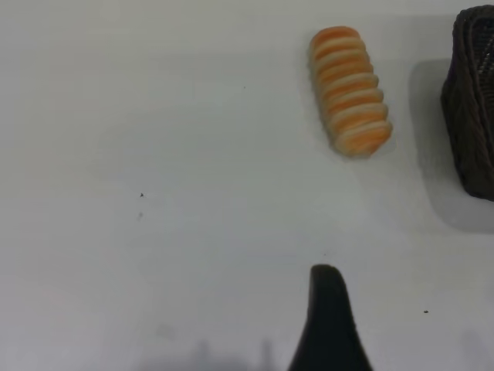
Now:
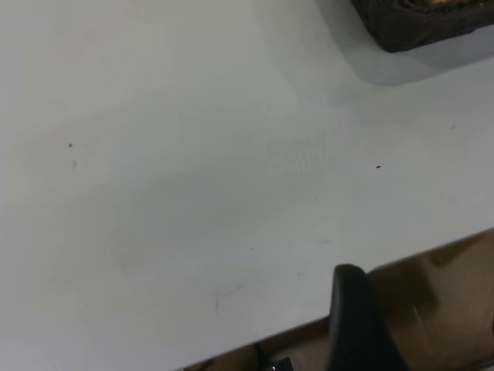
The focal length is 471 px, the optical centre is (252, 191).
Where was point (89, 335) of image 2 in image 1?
out of view
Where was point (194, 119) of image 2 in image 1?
[262, 205]
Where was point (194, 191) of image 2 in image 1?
[243, 279]
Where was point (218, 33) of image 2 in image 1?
[310, 125]
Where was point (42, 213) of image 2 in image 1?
[97, 256]
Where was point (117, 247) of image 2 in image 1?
[156, 313]
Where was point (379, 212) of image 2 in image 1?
[415, 359]
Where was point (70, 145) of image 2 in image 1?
[141, 196]
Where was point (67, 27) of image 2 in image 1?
[170, 76]
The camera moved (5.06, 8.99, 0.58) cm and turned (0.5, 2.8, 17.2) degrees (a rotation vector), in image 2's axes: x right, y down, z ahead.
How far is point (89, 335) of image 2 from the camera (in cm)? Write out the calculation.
Same point in image 1: out of view, so can't triangulate
Depth by eye: about 40.5 cm
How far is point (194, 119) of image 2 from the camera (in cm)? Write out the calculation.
Same point in image 1: (262, 205)
Lens distortion: small
With the camera's turn undone = (262, 205) rotated by (-0.5, -2.8, -17.2) degrees = (244, 209)
Disparity in y = 209 - 119 = 90 px
Pixels from centre = 209 - 191 = 18 px
Depth = (focal length * move down - pixels from centre * move ahead) / disparity = (471 * 8.99 - 18 * 0.58) / 90 = (4234.29 - 10.44) / 90 = 4223.85 / 90 = 46.9 cm
